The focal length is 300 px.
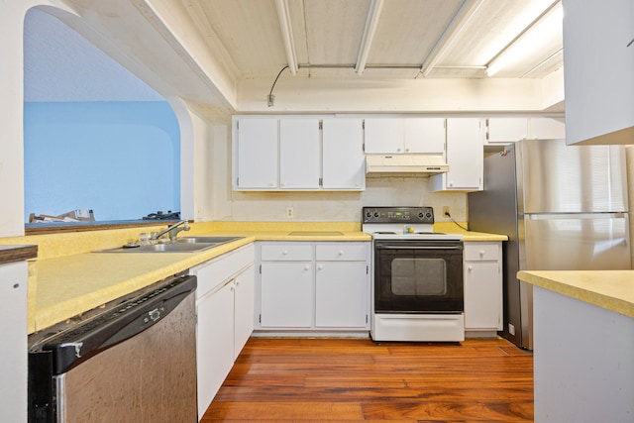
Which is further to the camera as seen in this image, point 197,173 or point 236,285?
point 197,173

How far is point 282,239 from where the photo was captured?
255 centimetres

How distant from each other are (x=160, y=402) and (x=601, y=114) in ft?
5.05

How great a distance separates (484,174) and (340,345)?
2.06 meters

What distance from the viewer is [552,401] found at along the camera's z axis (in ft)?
3.05

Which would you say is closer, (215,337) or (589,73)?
(589,73)

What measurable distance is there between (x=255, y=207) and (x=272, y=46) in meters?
1.55

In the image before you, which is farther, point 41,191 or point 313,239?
point 41,191

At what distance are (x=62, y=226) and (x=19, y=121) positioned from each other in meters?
0.53

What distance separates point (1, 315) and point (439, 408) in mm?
1934

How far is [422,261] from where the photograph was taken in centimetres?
246

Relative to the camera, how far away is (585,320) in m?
0.81

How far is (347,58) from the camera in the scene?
2559 mm

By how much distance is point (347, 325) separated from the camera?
2555 millimetres

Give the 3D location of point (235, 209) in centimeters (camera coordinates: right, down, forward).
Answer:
(-88, -2, 321)

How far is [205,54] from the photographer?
2137mm

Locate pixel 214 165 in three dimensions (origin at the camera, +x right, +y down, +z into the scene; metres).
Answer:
(-1.11, -0.49, 3.21)

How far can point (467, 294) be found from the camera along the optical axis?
2.57 meters

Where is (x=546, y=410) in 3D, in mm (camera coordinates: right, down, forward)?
(735, 638, 953)

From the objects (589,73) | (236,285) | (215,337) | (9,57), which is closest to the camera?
(589,73)

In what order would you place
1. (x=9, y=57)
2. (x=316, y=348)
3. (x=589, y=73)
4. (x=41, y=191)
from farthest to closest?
(x=41, y=191), (x=316, y=348), (x=9, y=57), (x=589, y=73)

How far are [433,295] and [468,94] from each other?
6.48 ft

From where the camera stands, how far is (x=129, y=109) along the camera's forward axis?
3.55 m
